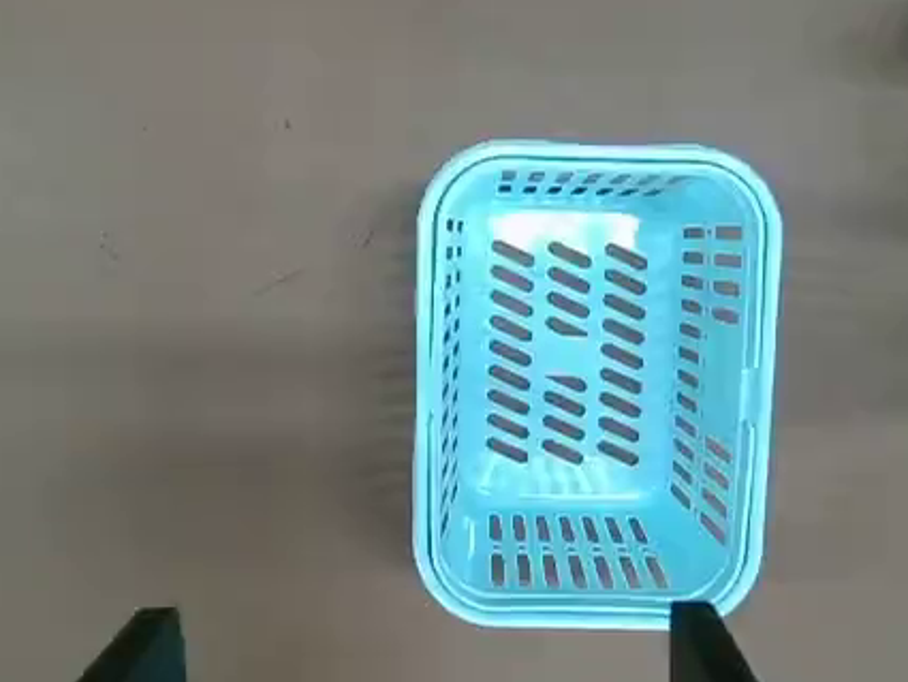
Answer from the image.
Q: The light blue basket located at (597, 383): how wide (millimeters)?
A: 198
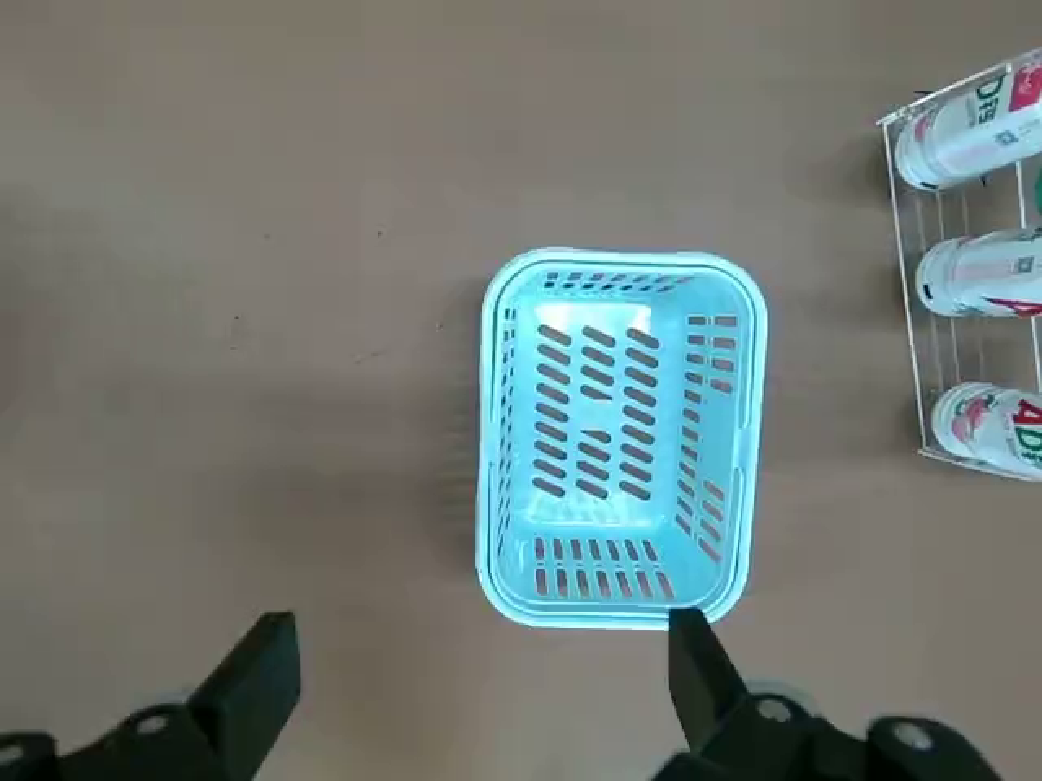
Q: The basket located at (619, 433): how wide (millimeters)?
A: 200
